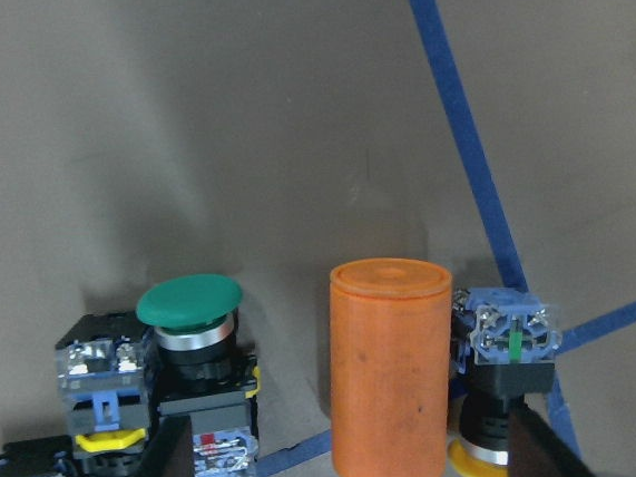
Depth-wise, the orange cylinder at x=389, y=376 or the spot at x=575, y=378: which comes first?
orange cylinder at x=389, y=376
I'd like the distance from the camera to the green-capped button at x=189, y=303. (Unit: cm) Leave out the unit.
19.0
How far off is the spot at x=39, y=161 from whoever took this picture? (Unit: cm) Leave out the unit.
19.8
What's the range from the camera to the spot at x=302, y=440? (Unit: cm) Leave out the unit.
23.4
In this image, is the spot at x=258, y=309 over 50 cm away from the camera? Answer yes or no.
No.
